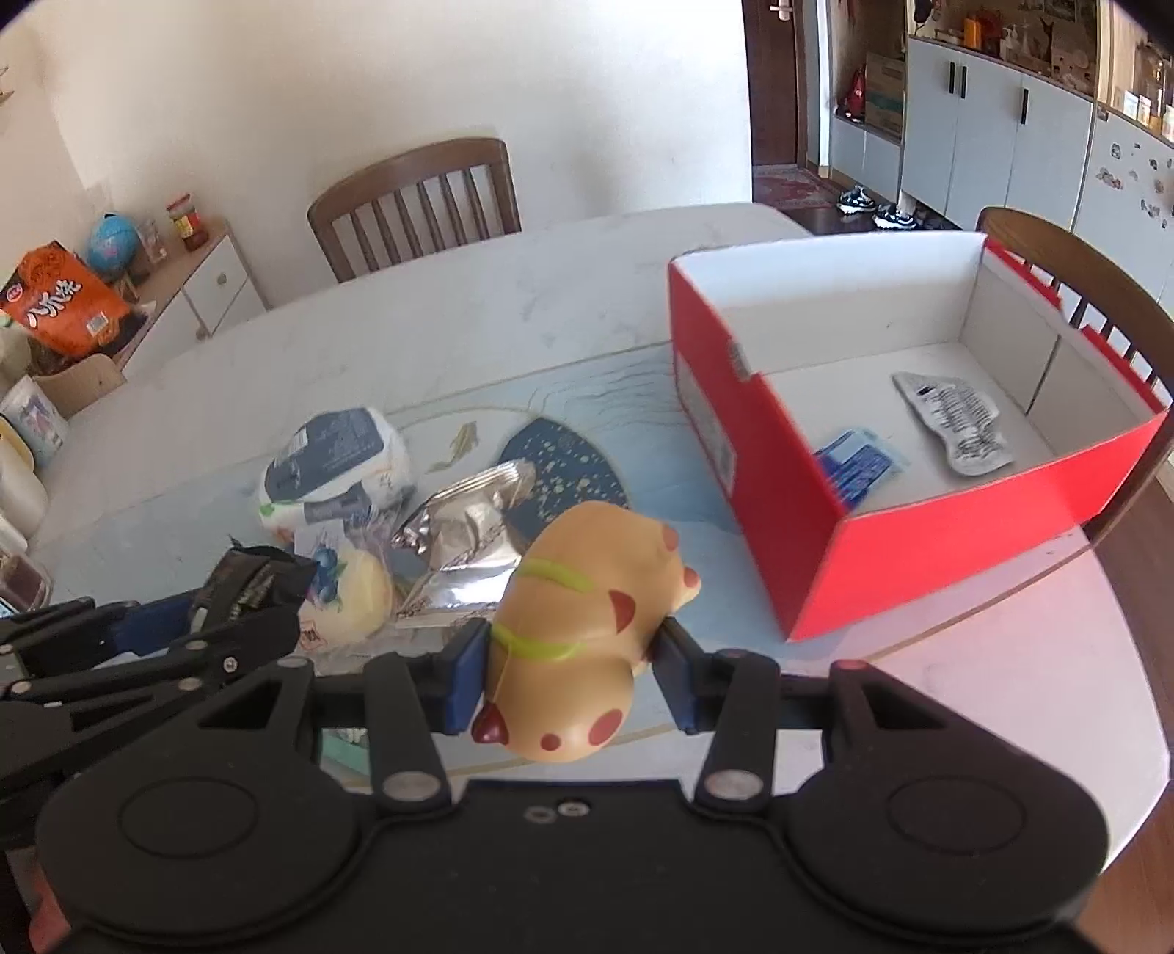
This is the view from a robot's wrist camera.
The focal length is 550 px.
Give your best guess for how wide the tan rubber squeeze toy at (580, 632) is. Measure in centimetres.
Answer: 3.8 cm
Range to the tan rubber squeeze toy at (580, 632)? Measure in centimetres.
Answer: 11.7 cm
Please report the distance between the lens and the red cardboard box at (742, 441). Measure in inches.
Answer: 10.7 in
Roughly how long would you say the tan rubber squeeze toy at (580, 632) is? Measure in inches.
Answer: 2.6 in
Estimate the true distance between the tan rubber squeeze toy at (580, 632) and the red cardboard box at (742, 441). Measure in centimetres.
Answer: 18.5 cm
